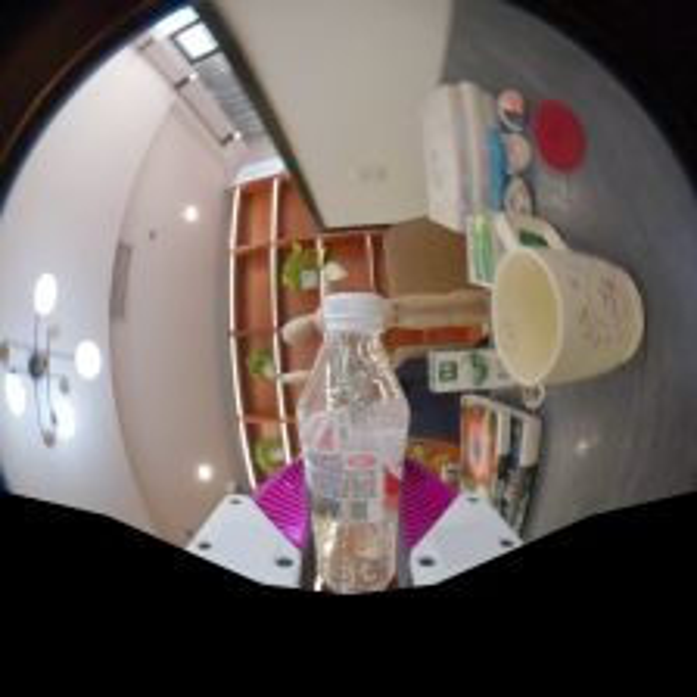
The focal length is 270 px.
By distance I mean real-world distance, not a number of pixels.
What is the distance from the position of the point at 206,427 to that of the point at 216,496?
0.663 metres

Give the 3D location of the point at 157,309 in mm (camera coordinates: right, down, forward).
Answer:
(-1366, -270, 1565)

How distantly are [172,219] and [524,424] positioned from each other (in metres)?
2.407

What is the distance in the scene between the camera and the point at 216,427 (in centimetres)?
219.4

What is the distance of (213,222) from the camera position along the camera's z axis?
87.53 inches

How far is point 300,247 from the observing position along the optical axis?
2299 millimetres

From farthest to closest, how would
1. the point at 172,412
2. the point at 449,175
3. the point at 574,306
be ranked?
the point at 172,412 > the point at 449,175 > the point at 574,306

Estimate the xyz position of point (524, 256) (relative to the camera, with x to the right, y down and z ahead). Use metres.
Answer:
(0.110, -0.057, 0.138)

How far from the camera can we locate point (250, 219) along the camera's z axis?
2.512 meters

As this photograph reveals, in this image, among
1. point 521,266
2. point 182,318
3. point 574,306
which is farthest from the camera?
point 182,318

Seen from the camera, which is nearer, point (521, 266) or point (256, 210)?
point (521, 266)

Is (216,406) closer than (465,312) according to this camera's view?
No

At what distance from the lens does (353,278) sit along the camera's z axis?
7.844 feet

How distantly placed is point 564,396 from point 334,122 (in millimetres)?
743

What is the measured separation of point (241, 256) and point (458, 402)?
2.445 metres

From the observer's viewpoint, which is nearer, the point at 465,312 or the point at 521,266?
the point at 521,266

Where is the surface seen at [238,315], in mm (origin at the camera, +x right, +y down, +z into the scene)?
(-1074, -307, 2467)

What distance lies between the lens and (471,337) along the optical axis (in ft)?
6.881

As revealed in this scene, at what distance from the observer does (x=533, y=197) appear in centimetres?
22.7

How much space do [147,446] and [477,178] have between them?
2.051 metres

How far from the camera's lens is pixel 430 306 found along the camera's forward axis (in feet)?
1.097

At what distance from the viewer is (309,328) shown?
35.6 centimetres

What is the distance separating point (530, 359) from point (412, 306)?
0.189 meters
